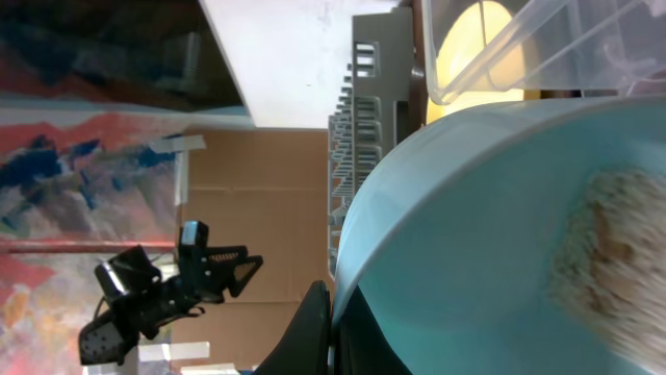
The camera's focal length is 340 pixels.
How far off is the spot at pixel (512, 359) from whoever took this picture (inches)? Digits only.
5.5
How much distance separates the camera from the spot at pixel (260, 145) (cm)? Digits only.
119.7
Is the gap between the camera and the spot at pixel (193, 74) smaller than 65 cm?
no
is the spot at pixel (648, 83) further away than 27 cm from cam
no
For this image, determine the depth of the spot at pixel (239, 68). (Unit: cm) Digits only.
81.4
